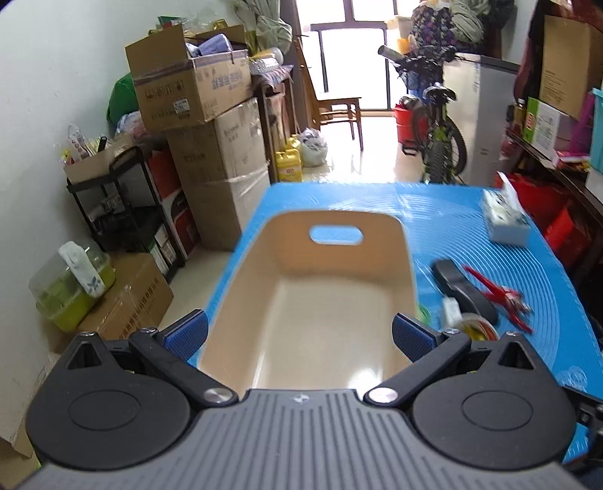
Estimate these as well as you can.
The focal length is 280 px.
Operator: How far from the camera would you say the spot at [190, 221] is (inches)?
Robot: 49.3 inches
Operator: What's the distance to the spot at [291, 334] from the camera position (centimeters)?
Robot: 38.5 centimeters
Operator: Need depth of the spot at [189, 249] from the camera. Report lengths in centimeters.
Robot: 127.7 centimeters
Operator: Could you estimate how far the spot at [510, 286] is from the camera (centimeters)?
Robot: 38.9 centimeters
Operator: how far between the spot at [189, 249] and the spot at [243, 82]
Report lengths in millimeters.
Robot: 809 millimeters
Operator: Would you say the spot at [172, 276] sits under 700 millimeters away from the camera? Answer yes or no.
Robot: no
